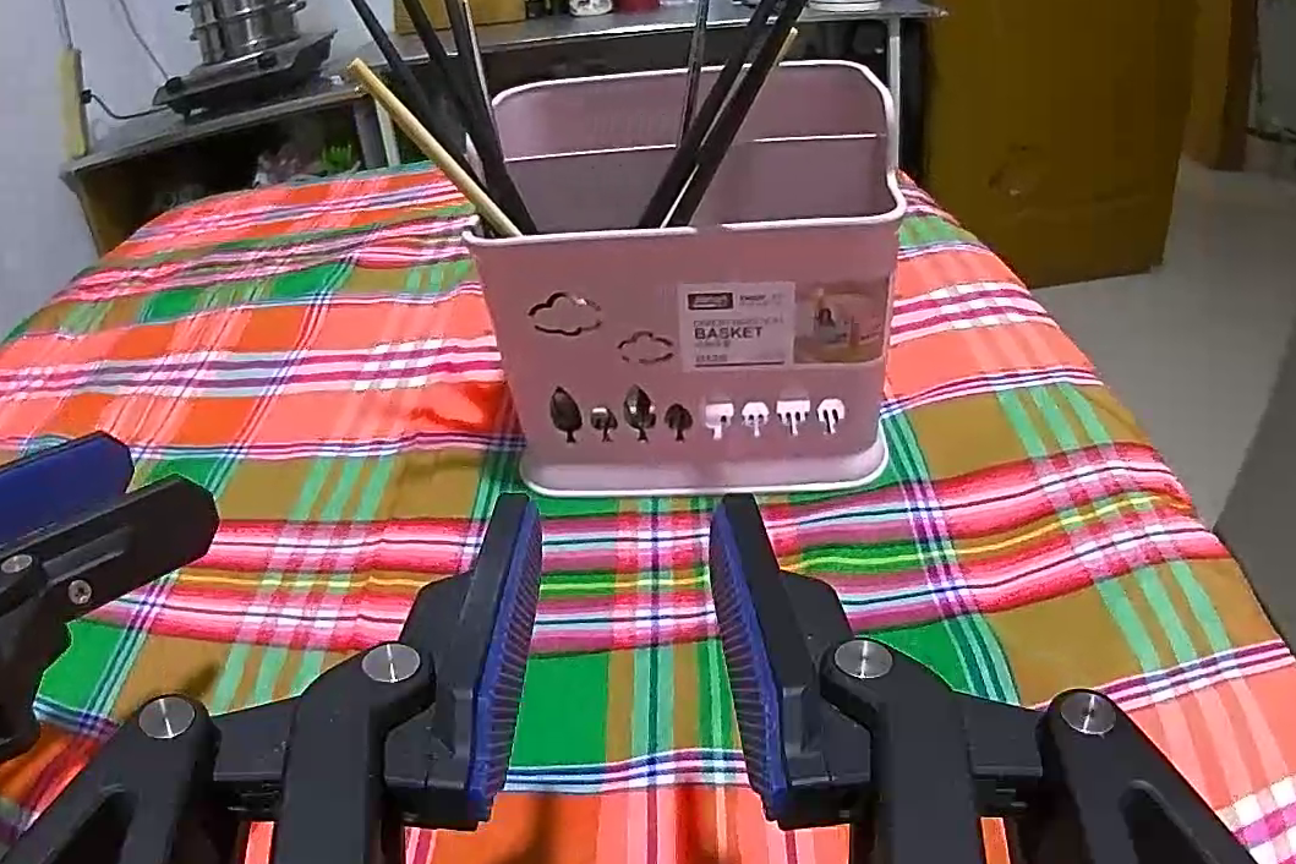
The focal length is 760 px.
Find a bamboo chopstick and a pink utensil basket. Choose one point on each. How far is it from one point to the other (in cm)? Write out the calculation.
Bamboo chopstick: at (504, 229), depth ≈ 25.3 cm
Pink utensil basket: at (749, 317), depth ≈ 24.3 cm
Difference across the image ≈ 8.6 cm
Depth difference = 25.3 - 24.3 = 1.0 cm
Straight-line distance = sqrt(difference across the image^2 + depth difference^2) = sqrt(8.6^2 + 1.0^2) = 8.7 cm
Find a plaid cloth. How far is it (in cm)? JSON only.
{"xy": [294, 350], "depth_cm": 40.9}
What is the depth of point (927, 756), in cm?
6.0
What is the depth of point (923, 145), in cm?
152.4
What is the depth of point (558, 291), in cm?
24.6
